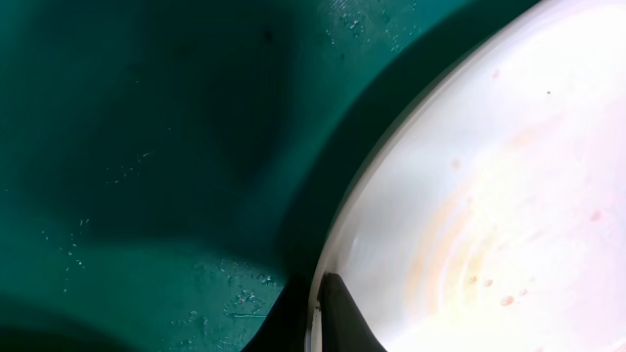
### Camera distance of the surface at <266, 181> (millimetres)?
83 mm.

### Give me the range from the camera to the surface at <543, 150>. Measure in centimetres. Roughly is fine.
9 cm.

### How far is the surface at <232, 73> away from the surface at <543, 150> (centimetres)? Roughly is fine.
9 cm.

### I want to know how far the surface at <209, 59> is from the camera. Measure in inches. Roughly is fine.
3 in.

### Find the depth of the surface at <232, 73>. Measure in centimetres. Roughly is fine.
7 cm.

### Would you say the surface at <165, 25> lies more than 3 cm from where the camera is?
Yep.

